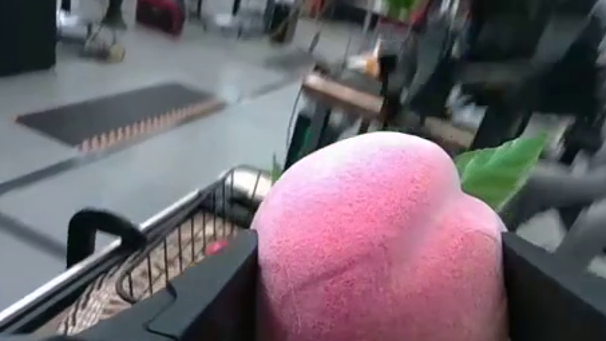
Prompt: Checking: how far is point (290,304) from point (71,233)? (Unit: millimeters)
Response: 581 millimeters

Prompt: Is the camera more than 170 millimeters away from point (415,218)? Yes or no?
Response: no

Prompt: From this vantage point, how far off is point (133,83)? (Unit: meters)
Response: 3.354 meters

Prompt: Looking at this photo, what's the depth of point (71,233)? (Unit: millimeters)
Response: 585 millimeters

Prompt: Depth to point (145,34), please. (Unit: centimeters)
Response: 456.9 centimeters

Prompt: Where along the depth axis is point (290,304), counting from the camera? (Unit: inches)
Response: 3.4 inches

